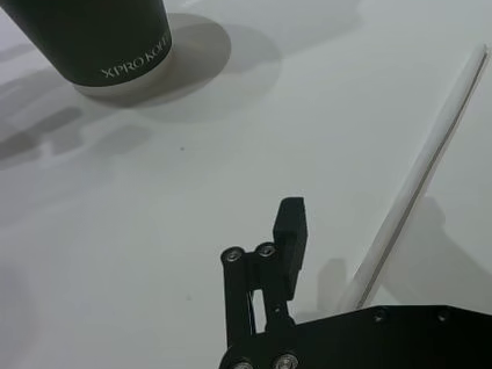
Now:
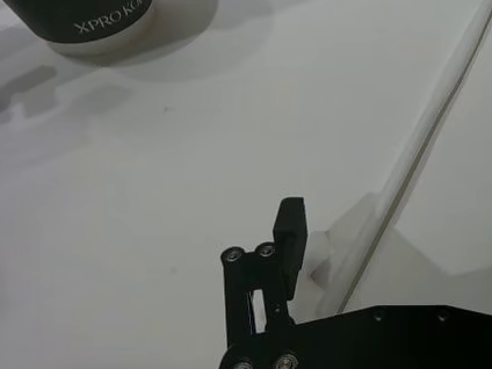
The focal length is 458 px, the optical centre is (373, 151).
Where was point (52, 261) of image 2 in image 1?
[77, 290]
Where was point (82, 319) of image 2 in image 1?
[104, 345]
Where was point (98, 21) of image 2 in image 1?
[122, 67]
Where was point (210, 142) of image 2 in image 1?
[223, 179]
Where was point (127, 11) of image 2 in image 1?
[148, 57]
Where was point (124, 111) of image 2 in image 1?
[144, 150]
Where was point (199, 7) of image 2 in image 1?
[213, 52]
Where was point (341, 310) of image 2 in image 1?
hidden
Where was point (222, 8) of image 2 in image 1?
[235, 53]
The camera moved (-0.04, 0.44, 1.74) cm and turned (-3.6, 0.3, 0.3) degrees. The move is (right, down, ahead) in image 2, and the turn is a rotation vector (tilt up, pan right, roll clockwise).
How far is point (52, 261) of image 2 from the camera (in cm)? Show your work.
Match in image 1: (77, 290)
Lens distortion: small
With the camera's turn undone = (77, 290) rotated by (3.6, -0.3, -0.3) degrees = (79, 261)
Shift in x = 79 - 52 = 27 px
Pixels from centre = 79 - 373 = -294 px
Depth = (focal length * move right - pixels from centre * move ahead) / shift = (458 * (-0.04) - (-294) * 1.74) / 27 = (-18.32 - (-511.56)) / 27 = 493.24 / 27 = 18.3 cm
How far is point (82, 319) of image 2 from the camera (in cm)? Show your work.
Match in image 1: (104, 345)
Lens distortion: small
With the camera's turn undone = (104, 345) rotated by (3.6, -0.3, -0.3) degrees = (108, 314)
Shift in x = 108 - 82 = 26 px
Pixels from centre = 108 - 373 = -265 px
Depth = (focal length * move right - pixels from centre * move ahead) / shift = (458 * (-0.04) - (-265) * 1.74) / 26 = (-18.32 - (-461.1)) / 26 = 442.78 / 26 = 17.0 cm
